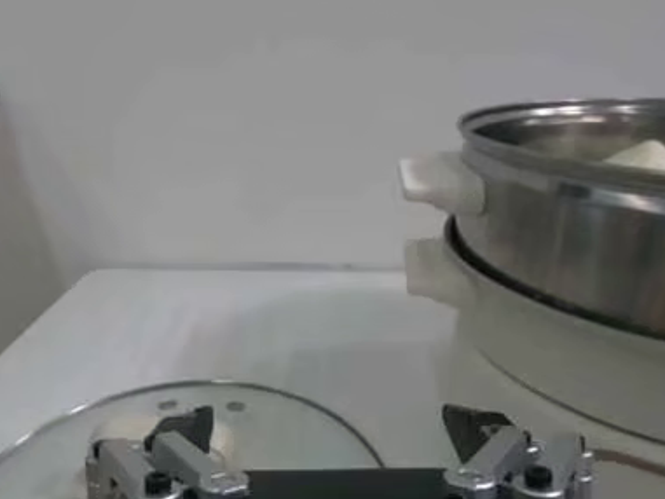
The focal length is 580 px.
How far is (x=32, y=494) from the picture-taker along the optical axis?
347 mm

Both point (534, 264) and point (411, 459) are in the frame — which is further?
point (411, 459)

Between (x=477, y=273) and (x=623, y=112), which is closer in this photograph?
(x=477, y=273)

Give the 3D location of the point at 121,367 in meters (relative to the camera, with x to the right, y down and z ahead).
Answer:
(-0.190, 0.105, 0.498)

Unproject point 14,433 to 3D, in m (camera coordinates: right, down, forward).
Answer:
(-0.239, 0.138, 0.409)

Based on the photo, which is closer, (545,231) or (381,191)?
(545,231)

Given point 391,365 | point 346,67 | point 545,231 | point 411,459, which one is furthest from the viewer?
point 346,67

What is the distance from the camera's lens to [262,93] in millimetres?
647

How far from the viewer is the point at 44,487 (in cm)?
35.3

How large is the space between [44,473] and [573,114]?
1.507ft

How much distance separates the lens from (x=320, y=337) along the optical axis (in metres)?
0.555

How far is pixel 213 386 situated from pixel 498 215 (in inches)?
10.78

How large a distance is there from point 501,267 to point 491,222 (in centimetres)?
2.5

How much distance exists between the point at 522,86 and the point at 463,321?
379 mm

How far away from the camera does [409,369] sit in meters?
0.503

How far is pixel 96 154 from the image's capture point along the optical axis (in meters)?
0.673

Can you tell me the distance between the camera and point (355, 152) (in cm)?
66.8

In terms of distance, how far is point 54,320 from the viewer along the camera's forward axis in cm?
58.0

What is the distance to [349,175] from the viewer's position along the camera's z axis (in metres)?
0.678

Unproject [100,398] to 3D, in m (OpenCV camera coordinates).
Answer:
(-0.191, 0.123, 0.455)

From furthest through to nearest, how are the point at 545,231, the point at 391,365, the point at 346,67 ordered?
the point at 346,67 → the point at 391,365 → the point at 545,231

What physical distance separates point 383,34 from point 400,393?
1.241ft

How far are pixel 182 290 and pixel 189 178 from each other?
5.29 inches
